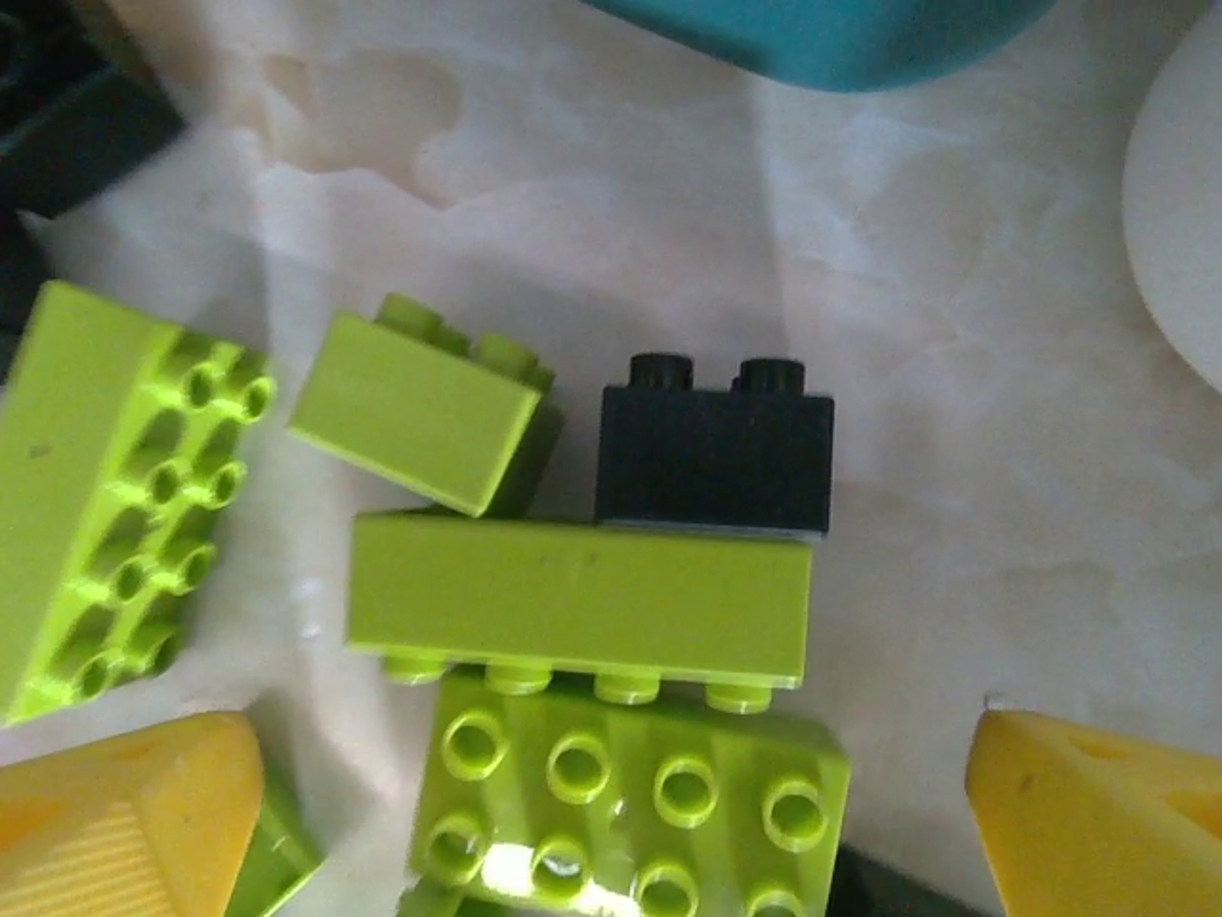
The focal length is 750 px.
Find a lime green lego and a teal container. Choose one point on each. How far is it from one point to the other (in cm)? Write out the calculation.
Lime green lego: at (128, 409), depth ≈ 10.9 cm
Teal container: at (842, 46), depth ≈ 11.1 cm
Gap across the image ≈ 11.8 cm
Depth gap = 11.1 - 10.9 = 0.2 cm
Total distance = sqrt(gap across the image^2 + depth gap^2) = sqrt(11.8^2 + 0.2^2) = 11.8 cm
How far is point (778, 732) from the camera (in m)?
0.117
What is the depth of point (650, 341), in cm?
13.4
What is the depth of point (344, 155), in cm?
14.0
